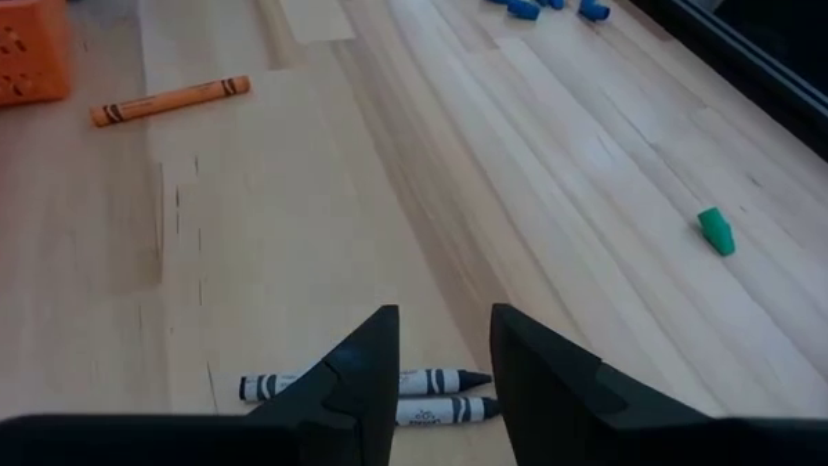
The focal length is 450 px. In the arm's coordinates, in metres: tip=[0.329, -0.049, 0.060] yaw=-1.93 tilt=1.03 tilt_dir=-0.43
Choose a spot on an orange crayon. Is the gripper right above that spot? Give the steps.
Orange crayon: pixel (118, 112)
Where the gripper would land: (411, 411)
Gap right in the picture ≈ -0.152 m
Gap up in the picture ≈ 0.143 m
Picture right, in the arm's axes = (cos(yaw), sin(yaw)) = (cos(-1.93), sin(-1.93)) = (-0.352, -0.936)
Picture up, in the arm's axes = (-sin(yaw), cos(yaw)) = (0.936, -0.352)
Move = gap right · picture right + gap up · picture up = -0.152 · (-0.352, -0.936) + 0.143 · (0.936, -0.352) = (0.187, 0.092) m
Target = tip + move = (0.329, -0.049) + (0.187, 0.092) = (0.516, 0.043) m
Distance to move = √(0.187² + 0.092²) = 0.208 m
Lined up (within 0.02 m)? 0.208 ≥ 0.02, so no
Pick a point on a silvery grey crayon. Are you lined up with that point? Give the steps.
Silvery grey crayon: pixel (456, 409)
Where the gripper would land: (411, 411)
Gap right in the picture ≈ 0.017 m
Gap up in the picture ≈ 0.001 m
Picture right, in the arm's axes = (cos(yaw), sin(yaw)) = (cos(-1.93), sin(-1.93)) = (-0.352, -0.936)
Picture up, in the arm's axes = (-sin(yaw), cos(yaw)) = (0.936, -0.352)
Move = gap right · picture right + gap up · picture up = 0.017 · (-0.352, -0.936) + 0.001 · (0.936, -0.352) = (-0.005, -0.016) m
Target = tip + move = (0.329, -0.049) + (-0.005, -0.016) = (0.324, -0.065) m
Distance to move = √((-0.005)² + (-0.016)²) = 0.017 m
Lined up (within 0.02 m)? 0.017 < 0.02, so yes
